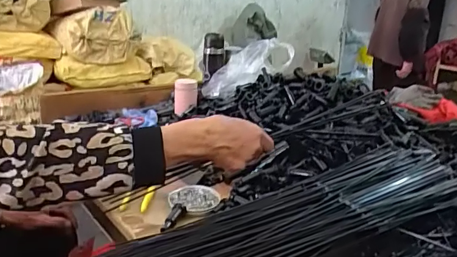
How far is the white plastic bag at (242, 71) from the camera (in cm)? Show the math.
Opposite edges: (201, 90), (293, 47)
Actual span ≈ 29.6 cm
Span in pixels = √((293 − 201)² + (90 − 47)²) = 102 px
Focal length ≈ 430 px
Distance from the camera = focal length × actual span / span in pixels = 430 × 29.6 / 102 = 124.8 cm
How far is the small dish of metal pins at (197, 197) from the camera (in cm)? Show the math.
Opposite edges: (167, 199), (221, 199)
Actual span ≈ 9.7 cm
Span in pixels = 221 − 167 = 54 px
Distance from the camera = focal length × actual span / span in pixels = 430 × 9.7 / 54 = 77.2 cm
